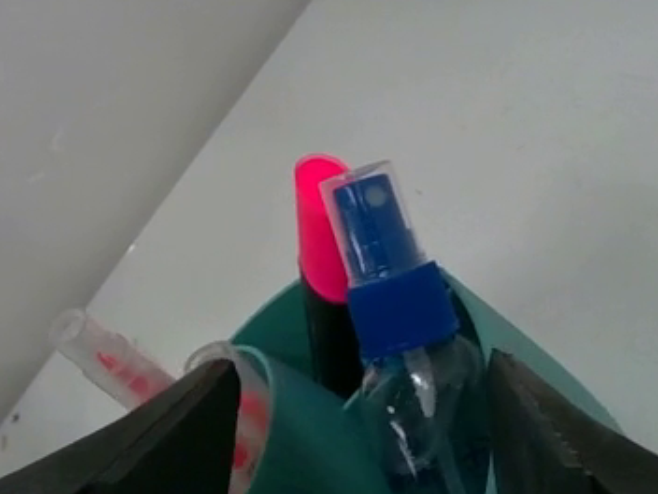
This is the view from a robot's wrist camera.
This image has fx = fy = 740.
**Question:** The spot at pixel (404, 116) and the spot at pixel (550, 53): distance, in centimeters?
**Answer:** Roughly 10.9 cm.

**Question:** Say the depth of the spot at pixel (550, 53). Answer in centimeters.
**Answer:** Roughly 37.2 cm.

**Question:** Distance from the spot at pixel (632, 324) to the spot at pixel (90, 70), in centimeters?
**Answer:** Roughly 61.9 cm.

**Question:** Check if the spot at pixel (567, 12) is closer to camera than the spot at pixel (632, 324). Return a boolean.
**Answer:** False

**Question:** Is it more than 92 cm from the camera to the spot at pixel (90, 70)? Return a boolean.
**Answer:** False

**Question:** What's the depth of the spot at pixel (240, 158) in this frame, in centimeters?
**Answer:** Roughly 64.8 cm.

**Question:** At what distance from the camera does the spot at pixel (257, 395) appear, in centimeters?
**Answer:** Roughly 15.5 cm.

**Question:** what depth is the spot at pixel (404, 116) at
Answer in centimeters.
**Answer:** Roughly 45.7 cm.

